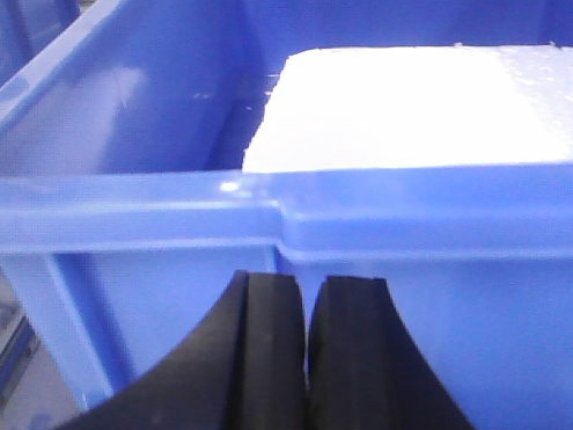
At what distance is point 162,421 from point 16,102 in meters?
0.18

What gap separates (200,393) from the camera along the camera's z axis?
0.08 metres

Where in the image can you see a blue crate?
[398,227]

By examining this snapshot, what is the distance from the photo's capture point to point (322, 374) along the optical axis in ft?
0.29

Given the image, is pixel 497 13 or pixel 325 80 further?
pixel 497 13

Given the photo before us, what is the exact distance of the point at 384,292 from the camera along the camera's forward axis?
11.2cm

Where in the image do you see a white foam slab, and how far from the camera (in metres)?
(445, 110), 0.382 metres

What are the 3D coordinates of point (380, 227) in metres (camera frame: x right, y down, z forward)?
(0.025, 0.003, 0.152)

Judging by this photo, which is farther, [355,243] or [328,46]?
[328,46]

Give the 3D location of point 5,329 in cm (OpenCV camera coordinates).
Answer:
(-17.7, 7.2, 36.7)

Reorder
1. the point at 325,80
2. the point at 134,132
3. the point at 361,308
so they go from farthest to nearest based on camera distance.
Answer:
1. the point at 325,80
2. the point at 134,132
3. the point at 361,308

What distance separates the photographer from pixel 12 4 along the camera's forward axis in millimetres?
478

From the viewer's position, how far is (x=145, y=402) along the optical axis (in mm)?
78

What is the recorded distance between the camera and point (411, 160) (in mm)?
330

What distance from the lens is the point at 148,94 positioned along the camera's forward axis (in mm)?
344

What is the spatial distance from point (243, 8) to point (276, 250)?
0.45 metres

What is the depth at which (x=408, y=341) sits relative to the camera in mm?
97

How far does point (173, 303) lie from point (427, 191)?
9.9cm

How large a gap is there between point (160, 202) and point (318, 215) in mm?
45
